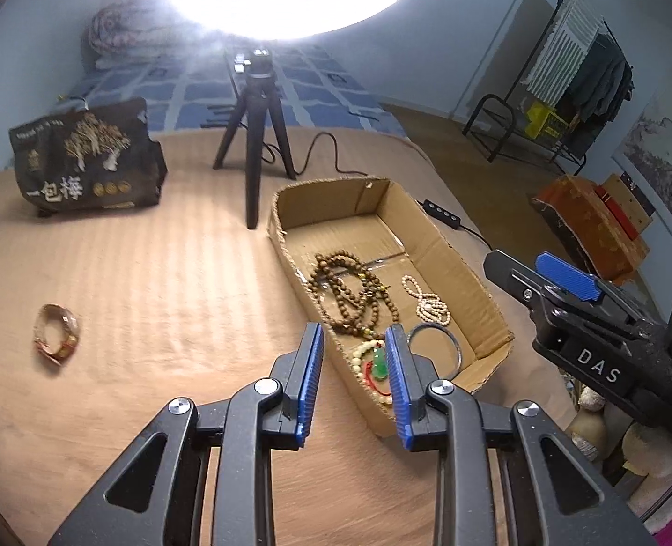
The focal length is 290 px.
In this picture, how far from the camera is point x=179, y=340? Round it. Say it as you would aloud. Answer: Nine inches
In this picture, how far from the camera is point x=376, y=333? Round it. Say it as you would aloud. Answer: Eleven inches
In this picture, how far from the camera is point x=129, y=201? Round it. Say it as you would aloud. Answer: Eleven inches
